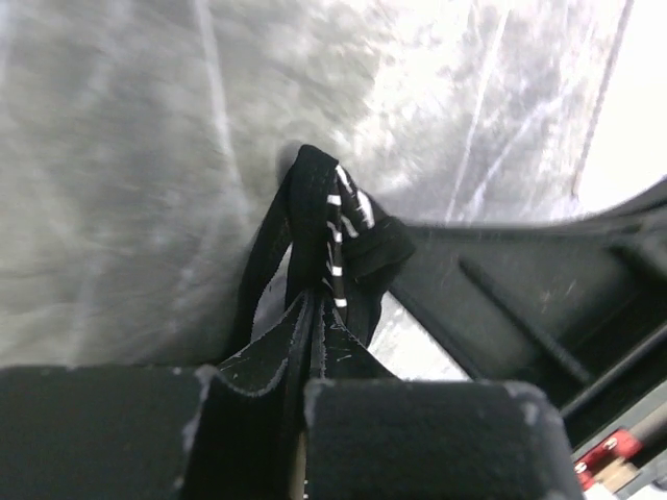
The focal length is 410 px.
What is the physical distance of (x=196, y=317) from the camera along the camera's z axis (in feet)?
0.406

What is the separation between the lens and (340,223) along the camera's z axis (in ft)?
0.437

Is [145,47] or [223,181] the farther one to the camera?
[223,181]

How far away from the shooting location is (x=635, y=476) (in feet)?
0.333

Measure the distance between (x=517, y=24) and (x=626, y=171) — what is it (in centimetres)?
31.4

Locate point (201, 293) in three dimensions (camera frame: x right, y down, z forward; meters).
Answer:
(-0.039, 0.012, 0.123)

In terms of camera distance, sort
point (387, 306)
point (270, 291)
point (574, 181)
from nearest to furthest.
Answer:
point (270, 291) → point (387, 306) → point (574, 181)

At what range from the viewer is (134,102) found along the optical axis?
94 millimetres

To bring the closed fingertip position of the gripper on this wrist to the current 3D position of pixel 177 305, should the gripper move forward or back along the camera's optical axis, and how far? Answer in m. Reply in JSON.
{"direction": "back", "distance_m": 0.031}

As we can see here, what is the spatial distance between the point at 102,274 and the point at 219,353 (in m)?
0.048

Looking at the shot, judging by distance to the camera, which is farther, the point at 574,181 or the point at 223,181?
the point at 574,181

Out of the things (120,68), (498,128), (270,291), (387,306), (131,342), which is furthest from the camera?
(498,128)

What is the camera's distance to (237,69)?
108mm

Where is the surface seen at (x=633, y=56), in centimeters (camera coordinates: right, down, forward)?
(25.1, -16.3, 33.6)

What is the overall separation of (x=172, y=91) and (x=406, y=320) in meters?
0.157

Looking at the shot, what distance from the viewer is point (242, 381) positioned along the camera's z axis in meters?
0.071

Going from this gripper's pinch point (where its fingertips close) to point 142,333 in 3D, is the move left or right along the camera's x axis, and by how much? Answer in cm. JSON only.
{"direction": "left", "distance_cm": 4.7}

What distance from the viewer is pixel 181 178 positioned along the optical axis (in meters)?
0.107

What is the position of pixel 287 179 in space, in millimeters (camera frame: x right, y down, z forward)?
(-14, -23, 130)

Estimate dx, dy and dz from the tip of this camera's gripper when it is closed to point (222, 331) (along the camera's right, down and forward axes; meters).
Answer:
(-0.030, 0.008, -0.017)

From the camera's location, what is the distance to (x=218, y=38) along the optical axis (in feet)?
0.335

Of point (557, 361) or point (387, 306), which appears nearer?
point (557, 361)

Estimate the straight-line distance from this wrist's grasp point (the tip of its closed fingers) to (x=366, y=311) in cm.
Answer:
2.2

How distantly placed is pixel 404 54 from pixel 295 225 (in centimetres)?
7.7

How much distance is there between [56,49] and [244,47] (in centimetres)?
4.4

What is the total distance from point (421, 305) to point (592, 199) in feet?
1.091

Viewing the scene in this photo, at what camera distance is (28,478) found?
2.9 centimetres
